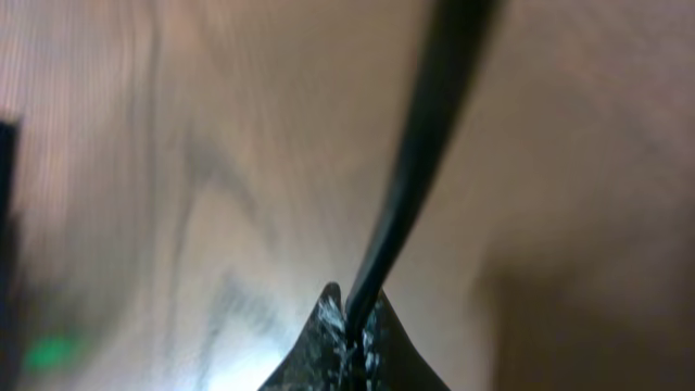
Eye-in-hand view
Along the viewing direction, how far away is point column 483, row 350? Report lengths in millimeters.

149

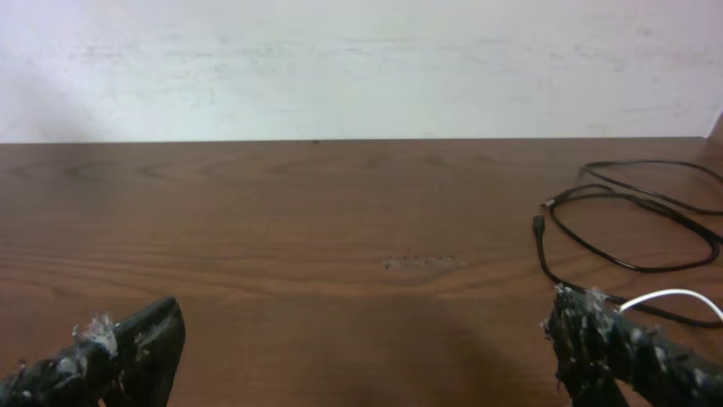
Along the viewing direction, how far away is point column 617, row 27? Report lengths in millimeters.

521

